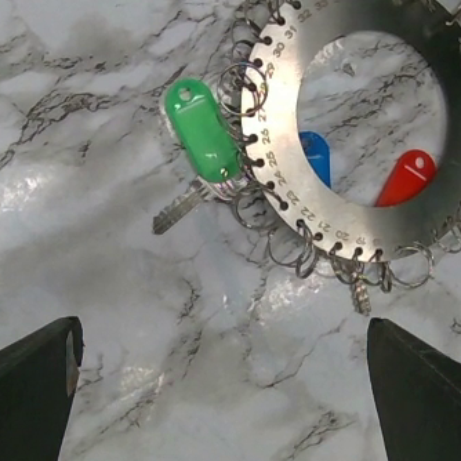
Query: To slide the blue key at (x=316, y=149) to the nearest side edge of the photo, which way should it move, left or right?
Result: right
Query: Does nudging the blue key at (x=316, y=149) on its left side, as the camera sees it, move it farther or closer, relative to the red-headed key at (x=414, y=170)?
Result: closer
